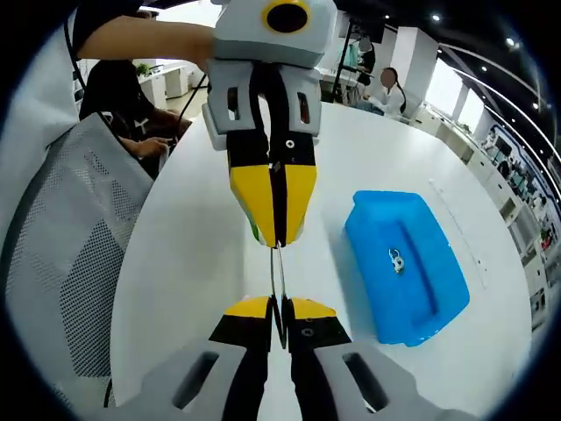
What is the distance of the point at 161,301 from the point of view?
140mm

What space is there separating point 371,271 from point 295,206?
120 millimetres

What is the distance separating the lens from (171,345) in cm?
11.5

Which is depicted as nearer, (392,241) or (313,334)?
(313,334)

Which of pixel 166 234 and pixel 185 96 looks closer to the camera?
pixel 166 234

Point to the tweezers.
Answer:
[282, 274]

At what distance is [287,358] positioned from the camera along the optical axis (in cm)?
12.5

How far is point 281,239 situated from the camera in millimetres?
108

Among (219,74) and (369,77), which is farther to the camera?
(369,77)

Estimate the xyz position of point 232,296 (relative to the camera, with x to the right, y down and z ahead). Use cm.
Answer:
(-4.5, 7.6, 15.7)

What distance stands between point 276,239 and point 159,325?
0.14 meters

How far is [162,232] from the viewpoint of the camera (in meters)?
0.19

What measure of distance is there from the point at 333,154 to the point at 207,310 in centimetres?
32.8

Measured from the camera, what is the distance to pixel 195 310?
0.467 feet

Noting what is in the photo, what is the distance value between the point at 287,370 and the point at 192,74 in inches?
191.25

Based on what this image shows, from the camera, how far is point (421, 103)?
1506mm

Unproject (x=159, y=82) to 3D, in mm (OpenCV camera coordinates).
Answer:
(-2100, -2268, 2048)

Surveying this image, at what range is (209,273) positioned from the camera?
169mm
